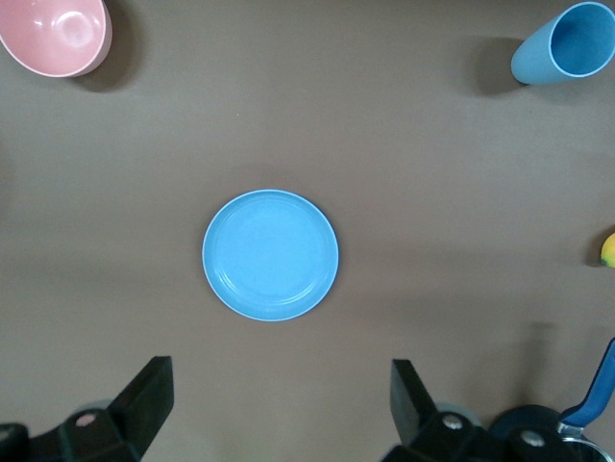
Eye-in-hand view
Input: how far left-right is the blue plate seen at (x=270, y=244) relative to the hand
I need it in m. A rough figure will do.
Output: Left by 0.04 metres.
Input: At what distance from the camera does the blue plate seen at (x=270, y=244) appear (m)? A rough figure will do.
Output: 0.56 metres.
